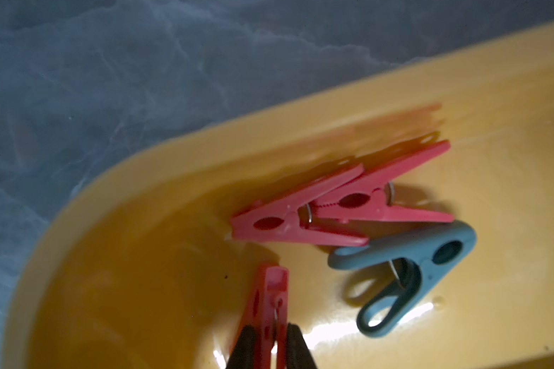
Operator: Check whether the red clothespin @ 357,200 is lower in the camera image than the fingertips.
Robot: No.
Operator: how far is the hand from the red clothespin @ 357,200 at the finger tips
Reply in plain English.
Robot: The red clothespin @ 357,200 sits 0.062 m from the gripper's fingertips.
